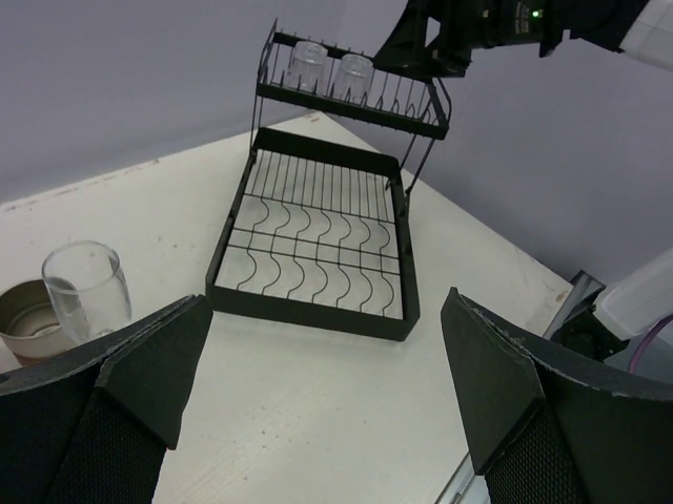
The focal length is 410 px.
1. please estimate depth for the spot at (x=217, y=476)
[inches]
Around 16.7 inches.
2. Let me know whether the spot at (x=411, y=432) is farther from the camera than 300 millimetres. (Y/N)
Y
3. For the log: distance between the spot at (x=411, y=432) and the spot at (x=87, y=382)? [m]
0.488 metres or so.
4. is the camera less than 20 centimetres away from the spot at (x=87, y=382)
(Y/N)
Y
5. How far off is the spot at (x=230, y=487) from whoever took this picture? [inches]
It's roughly 16.5 inches from the lens.
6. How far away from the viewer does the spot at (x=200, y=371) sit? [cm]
Roughly 49.5 centimetres from the viewpoint.
